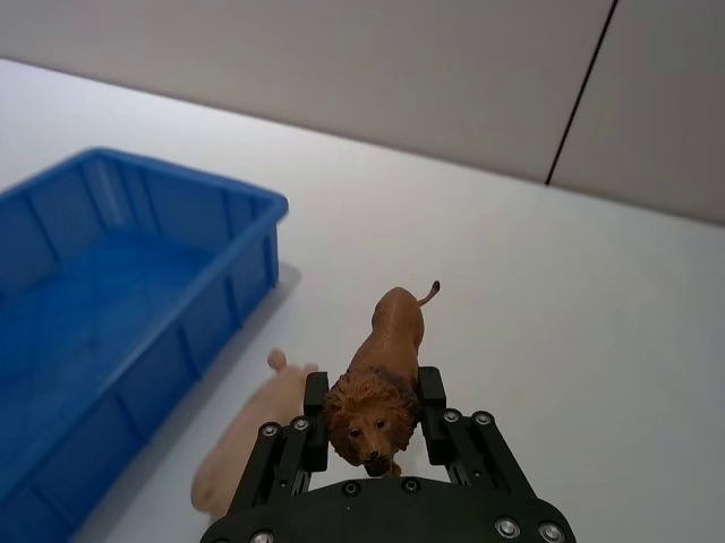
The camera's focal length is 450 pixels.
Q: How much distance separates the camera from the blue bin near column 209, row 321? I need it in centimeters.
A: Approx. 27.0 cm.
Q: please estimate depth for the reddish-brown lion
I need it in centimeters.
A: Approx. 17.0 cm.
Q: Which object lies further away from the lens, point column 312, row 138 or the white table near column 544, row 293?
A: Point column 312, row 138.
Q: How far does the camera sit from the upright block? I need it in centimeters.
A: Not visible.
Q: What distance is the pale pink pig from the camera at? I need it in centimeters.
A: Approx. 20.5 cm.
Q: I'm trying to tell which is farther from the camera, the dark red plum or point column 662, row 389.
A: Not visible.
